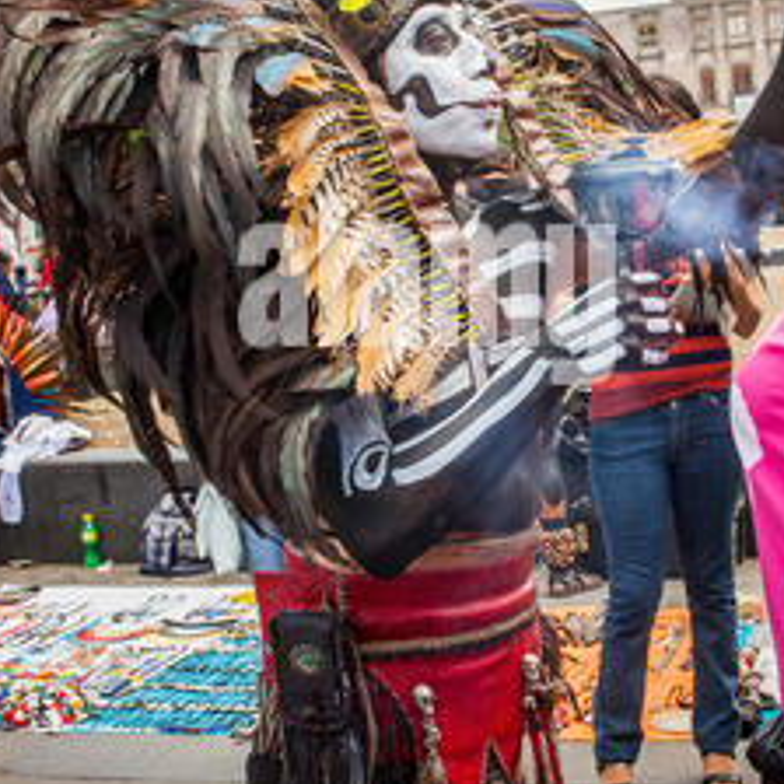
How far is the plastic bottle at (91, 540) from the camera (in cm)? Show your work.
Edge pixels: (88, 512), (94, 569)
Real span ~ 29.2 cm
Apparent span = sqrt((94 - 88)**2 + (569 - 512)**2) = 57 px
Focal length ~ 1270 px
Distance from the camera = focal length * real span / apparent span = 1270 * 29.2 / 57 = 650.6 cm
